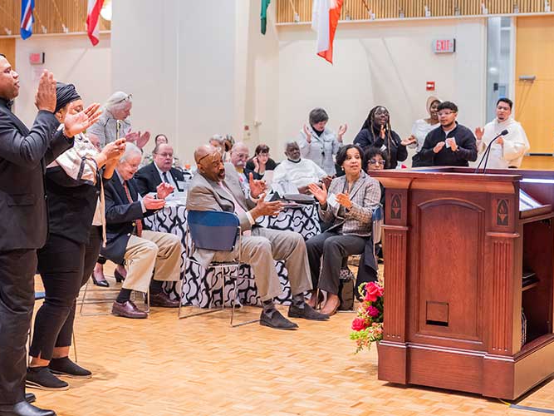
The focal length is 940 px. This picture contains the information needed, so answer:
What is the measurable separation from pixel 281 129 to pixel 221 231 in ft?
24.8

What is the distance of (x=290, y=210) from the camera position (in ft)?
23.1

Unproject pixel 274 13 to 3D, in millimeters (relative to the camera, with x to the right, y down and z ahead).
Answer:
(-35, -2760, 13425)

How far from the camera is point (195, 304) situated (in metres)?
6.99

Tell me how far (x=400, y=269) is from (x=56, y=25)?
11.7 meters

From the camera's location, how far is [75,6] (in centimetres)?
1474

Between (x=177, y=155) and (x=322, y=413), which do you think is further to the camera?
(x=177, y=155)

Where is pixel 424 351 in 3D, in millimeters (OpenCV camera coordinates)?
(712, 694, 4553)

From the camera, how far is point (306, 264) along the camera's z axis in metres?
6.54

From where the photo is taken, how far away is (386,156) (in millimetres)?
8646

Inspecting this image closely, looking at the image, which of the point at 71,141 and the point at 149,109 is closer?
the point at 71,141

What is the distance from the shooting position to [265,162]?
10645 millimetres

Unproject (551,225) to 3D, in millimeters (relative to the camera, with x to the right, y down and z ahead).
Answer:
(1407, 87, 4801)

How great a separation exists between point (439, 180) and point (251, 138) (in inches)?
342

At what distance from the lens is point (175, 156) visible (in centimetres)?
1197

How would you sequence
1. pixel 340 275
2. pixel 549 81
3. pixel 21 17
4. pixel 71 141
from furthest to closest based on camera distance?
pixel 21 17
pixel 549 81
pixel 340 275
pixel 71 141

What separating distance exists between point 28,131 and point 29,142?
20 centimetres

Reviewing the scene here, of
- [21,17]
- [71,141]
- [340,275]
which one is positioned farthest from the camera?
[21,17]

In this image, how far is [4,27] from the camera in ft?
51.0

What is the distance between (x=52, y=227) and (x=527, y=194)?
2.39m

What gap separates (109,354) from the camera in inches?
214

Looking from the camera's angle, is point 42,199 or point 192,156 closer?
point 42,199

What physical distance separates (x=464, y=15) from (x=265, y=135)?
319 cm
